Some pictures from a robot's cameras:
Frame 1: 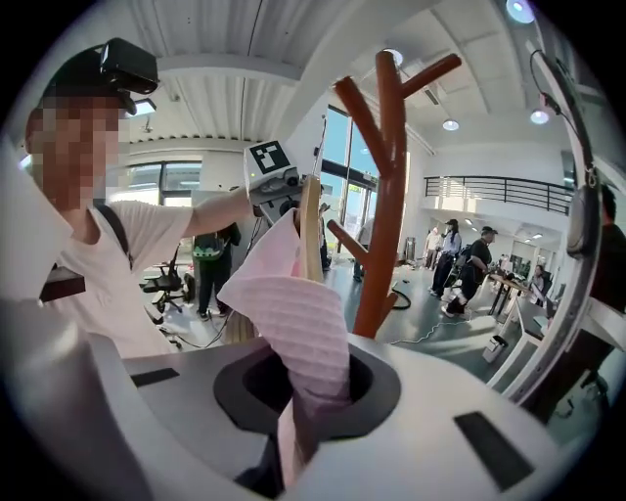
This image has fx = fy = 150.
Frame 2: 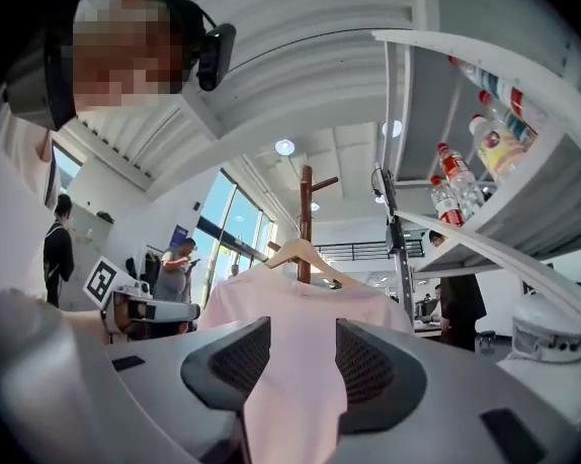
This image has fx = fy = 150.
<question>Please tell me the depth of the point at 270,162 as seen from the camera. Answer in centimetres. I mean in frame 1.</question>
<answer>21.6 cm</answer>
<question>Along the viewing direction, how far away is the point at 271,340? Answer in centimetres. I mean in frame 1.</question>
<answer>7.3 cm</answer>
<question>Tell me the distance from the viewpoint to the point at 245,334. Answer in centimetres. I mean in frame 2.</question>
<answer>6.9 cm</answer>
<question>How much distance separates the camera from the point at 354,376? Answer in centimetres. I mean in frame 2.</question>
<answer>6.5 cm</answer>
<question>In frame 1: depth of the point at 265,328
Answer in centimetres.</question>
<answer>7.6 cm</answer>
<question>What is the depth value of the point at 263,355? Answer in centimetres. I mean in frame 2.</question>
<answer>8.4 cm</answer>
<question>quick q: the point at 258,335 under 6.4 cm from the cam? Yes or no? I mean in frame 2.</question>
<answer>no</answer>
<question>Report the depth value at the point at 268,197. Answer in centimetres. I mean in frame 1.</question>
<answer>23.2 cm</answer>
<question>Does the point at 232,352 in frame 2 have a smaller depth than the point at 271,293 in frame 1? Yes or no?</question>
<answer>yes</answer>
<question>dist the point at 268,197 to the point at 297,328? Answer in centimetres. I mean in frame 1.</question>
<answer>21.7 cm</answer>
